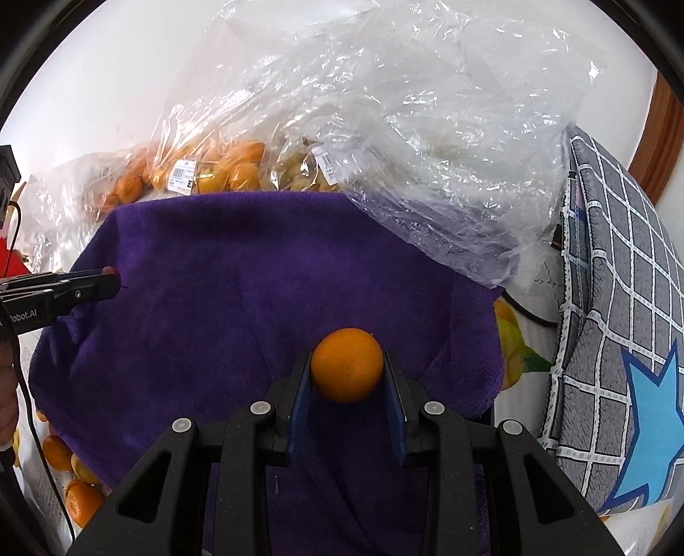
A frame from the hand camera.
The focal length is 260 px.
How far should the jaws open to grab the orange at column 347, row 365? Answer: Roughly 3 centimeters.
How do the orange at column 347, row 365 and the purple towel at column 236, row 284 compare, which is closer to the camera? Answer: The orange.
